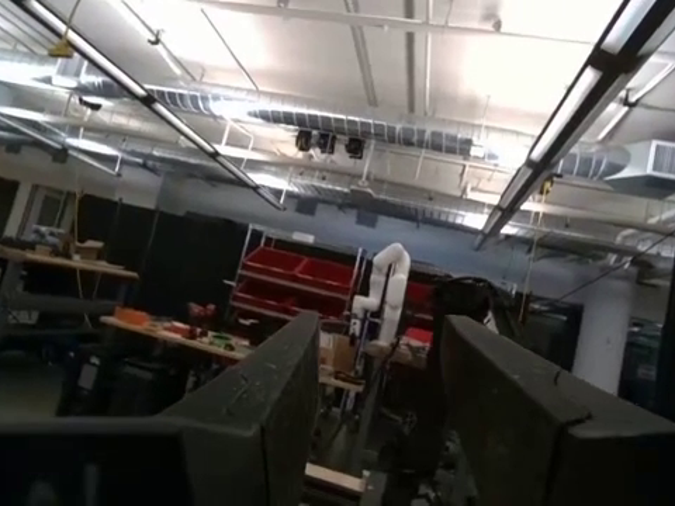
Operator: Looking at this photo, what's the depth of the surface at (166, 48)? (Unit: centimeters) A rough figure will do. Reply in plain English.
Robot: Close to 347 centimetres.
Operator: camera to the surface at (551, 319) distance pls
(Unit: centimeters) A rough figure will do. Reply in plain English.
Robot: 410 centimetres, roughly.
Operator: Work out which of the surface at (529, 104) and the surface at (490, 204) is closer to the camera. Reply in plain English.
Robot: Closer: the surface at (529, 104)
Operator: farther from camera: the surface at (47, 177) or the surface at (170, 298)? Reply in plain English.
Robot: The surface at (47, 177) is deeper.
Operator: Give me the depth of the surface at (130, 221). (Unit: centimeters) A rough figure will do. Reply in plain English.
Robot: Maybe 410 centimetres.
